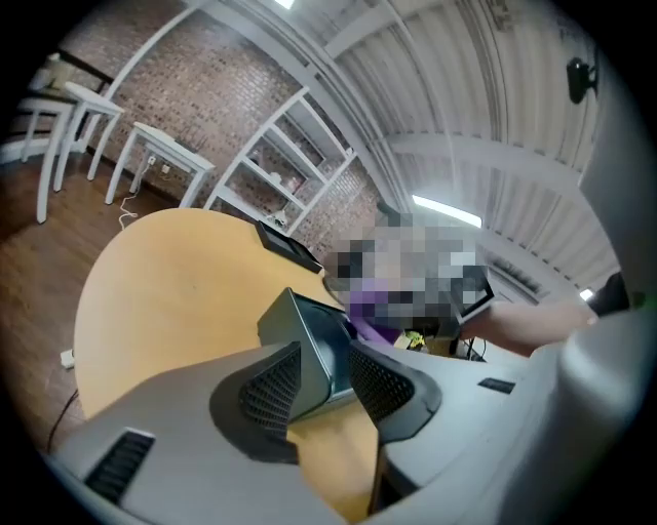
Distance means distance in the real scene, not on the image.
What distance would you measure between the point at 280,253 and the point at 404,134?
2.741 m

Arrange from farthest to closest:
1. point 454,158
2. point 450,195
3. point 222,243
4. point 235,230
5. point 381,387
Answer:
1. point 450,195
2. point 454,158
3. point 235,230
4. point 222,243
5. point 381,387

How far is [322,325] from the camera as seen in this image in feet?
0.676

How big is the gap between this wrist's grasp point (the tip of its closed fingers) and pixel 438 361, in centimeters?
6.9

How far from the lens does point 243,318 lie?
20.8 centimetres

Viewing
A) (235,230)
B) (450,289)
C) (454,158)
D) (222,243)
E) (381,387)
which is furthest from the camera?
(454,158)

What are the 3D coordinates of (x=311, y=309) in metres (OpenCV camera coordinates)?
(-0.025, 0.072, 0.223)

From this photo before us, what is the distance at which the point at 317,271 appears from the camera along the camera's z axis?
0.720 m

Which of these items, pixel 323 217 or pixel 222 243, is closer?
pixel 222 243

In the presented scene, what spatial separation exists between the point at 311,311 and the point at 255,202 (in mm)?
2302

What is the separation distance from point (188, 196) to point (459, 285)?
1.733 m

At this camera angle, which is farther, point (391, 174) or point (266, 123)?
point (391, 174)

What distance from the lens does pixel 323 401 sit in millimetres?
101

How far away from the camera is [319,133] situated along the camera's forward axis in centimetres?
160.9

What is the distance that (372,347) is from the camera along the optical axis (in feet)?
0.317

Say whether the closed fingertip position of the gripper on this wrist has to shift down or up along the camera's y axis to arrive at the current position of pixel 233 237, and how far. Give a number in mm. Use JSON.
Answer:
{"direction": "up", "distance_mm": 121}

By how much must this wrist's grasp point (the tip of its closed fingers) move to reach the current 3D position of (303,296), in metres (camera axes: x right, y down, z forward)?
(-0.044, 0.000, 0.113)

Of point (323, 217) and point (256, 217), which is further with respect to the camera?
point (323, 217)

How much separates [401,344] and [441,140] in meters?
2.424

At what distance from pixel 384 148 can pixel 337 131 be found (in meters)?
0.791

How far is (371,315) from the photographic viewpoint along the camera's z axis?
22.3 centimetres

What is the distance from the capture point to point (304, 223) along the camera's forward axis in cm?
262.7

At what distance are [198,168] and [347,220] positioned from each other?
255.1cm

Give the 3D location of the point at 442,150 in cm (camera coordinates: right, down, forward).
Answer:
(144.9, -140.0, 145.1)

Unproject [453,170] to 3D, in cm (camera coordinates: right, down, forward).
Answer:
(161.7, -116.8, 152.4)

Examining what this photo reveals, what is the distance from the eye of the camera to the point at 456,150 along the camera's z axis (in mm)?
1328

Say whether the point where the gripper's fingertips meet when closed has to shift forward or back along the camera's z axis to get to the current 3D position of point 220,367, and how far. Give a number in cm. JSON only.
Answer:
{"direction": "back", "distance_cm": 5.1}
